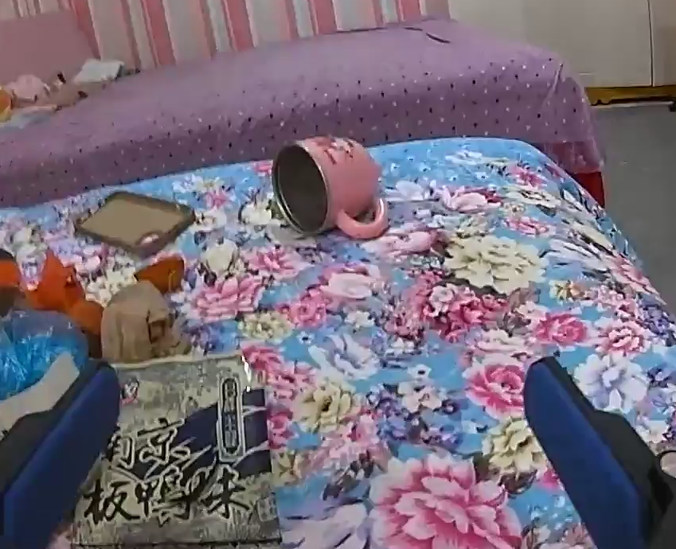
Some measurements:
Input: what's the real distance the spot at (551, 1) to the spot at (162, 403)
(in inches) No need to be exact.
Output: 102 in.
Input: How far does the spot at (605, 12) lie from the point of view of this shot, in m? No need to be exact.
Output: 2.03 m.
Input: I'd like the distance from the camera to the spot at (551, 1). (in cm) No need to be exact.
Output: 203 cm.
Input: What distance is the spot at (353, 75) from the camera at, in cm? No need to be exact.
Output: 110 cm.
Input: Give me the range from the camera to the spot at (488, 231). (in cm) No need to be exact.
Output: 35 cm.
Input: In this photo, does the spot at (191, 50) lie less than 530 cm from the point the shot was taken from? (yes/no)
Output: Yes.
